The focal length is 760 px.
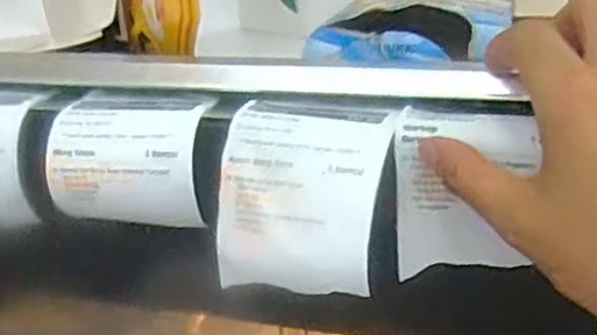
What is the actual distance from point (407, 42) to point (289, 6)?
0.578 ft

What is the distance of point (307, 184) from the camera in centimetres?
33.9

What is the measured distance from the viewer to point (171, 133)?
1.216ft

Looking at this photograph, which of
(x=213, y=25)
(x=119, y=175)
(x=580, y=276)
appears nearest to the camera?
(x=580, y=276)

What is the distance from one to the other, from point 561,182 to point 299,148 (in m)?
0.12

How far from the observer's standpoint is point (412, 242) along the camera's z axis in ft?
1.14

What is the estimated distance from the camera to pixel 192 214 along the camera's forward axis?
373 millimetres

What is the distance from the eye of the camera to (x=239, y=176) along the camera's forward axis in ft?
1.17

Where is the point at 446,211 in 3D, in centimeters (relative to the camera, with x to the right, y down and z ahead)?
(6.7, 2.0, 34.2)

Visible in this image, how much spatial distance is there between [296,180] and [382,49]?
0.09 meters

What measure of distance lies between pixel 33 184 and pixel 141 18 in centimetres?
14.1

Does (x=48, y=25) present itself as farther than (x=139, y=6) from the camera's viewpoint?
Yes

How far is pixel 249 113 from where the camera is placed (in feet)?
1.20

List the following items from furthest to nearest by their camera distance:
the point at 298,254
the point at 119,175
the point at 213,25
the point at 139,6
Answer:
the point at 213,25
the point at 139,6
the point at 119,175
the point at 298,254

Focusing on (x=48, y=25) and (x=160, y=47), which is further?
(x=48, y=25)

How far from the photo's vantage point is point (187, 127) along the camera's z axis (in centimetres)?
37.1

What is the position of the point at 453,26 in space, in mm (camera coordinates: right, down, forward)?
(83, -76, 405)

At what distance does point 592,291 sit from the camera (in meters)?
0.26

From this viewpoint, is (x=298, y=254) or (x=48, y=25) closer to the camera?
(x=298, y=254)

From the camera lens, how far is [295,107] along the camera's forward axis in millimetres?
371

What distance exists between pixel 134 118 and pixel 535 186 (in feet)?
0.66

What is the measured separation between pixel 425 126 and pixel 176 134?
121 millimetres

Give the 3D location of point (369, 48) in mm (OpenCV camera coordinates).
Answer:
(37, -61, 390)
